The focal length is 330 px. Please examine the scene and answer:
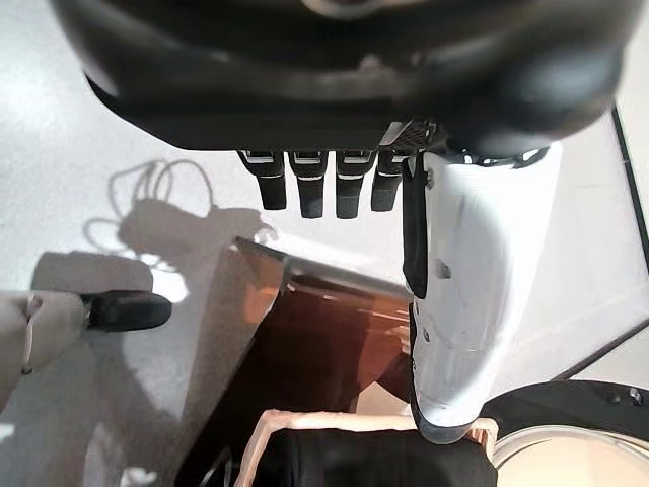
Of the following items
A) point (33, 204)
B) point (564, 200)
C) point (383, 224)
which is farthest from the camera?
point (564, 200)

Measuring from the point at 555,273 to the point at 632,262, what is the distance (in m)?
0.531

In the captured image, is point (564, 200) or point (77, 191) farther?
point (564, 200)

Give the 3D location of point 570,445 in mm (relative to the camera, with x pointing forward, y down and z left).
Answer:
(356, 232, -265)

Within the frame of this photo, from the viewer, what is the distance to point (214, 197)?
59.5 centimetres

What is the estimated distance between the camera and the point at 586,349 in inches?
42.12

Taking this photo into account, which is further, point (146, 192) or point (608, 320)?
point (608, 320)

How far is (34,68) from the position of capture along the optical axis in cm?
49.6

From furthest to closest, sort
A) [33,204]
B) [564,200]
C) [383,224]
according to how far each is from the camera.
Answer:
[564,200] → [383,224] → [33,204]

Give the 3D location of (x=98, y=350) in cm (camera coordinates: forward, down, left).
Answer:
(50.4, 17.7, 36.2)

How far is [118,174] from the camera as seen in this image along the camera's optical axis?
0.530m

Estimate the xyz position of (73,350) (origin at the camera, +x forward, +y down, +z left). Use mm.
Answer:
(490, 172, 392)

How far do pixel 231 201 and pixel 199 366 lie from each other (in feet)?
0.983

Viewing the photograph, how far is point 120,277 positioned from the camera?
521 millimetres

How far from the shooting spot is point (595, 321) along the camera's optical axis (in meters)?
1.110

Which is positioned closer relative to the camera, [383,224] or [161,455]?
[161,455]

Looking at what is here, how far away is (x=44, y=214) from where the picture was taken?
1.592ft

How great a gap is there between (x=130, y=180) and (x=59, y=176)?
9.3 cm

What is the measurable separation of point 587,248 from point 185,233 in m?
1.280

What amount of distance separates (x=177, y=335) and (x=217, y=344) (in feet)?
0.224

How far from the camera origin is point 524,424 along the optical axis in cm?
42.0

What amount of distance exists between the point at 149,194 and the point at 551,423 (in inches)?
26.52

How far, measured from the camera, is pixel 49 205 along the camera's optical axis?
48.9 cm
